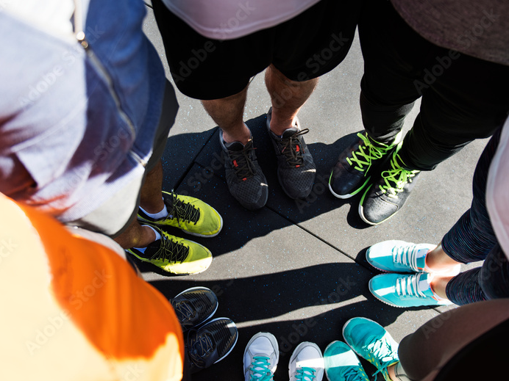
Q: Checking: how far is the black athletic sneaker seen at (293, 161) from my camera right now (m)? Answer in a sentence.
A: The black athletic sneaker seen at (293, 161) is at a depth of 1.36 metres.
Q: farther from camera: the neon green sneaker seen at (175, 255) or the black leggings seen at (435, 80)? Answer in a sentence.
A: Comparing how far the neon green sneaker seen at (175, 255) and the black leggings seen at (435, 80) are from the camera, the farther is the neon green sneaker.
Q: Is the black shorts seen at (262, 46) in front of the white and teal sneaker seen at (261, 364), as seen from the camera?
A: Yes.
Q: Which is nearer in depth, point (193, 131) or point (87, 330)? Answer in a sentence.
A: Of the two, point (193, 131) and point (87, 330), the one nearest the camera is point (87, 330).
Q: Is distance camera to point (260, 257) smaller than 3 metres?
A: Yes.
